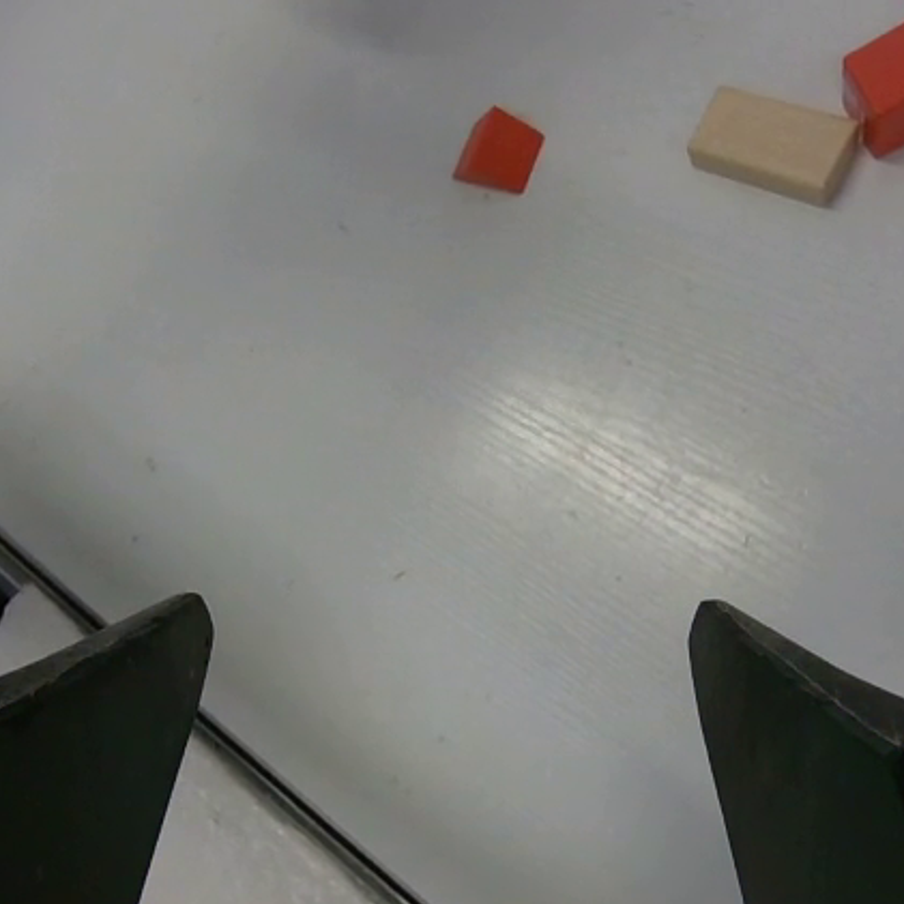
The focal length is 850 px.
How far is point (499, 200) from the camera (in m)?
0.385
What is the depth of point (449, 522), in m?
0.369
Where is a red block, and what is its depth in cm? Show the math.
Position in the image: (503, 149)
Endpoints: (486, 188), (515, 116)
Size in pixels = sqrt((515 - 486)^2 + (188 - 116)^2) = 78 px
True size ≈ 3.4 cm
Depth = focal length * true size / size in pixels = 850 * 3.4 / 78 = 37.1 cm
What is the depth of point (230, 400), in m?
0.430
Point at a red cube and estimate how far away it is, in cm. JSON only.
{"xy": [902, 82], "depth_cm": 29.0}
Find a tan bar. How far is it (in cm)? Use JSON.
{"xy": [776, 144], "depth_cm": 32.2}
